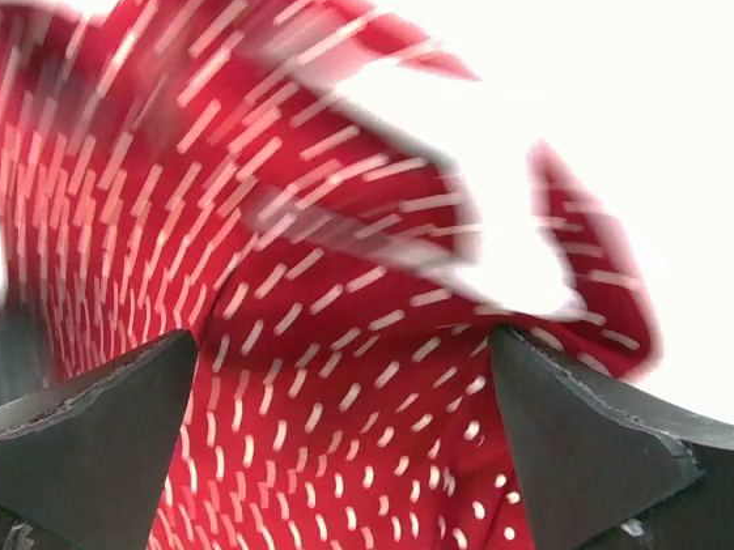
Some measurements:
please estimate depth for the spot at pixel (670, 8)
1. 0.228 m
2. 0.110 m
2. 0.110 m
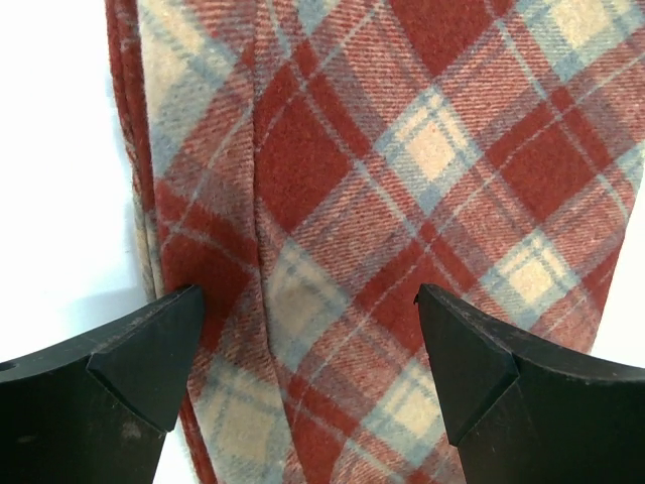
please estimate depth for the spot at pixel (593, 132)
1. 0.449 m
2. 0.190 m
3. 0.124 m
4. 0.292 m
2. 0.190 m
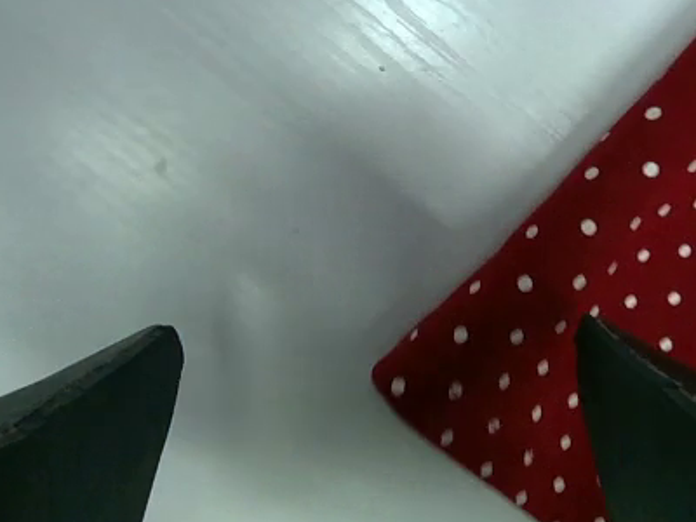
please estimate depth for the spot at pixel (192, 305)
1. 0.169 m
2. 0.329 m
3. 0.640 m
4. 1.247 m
1. 0.169 m
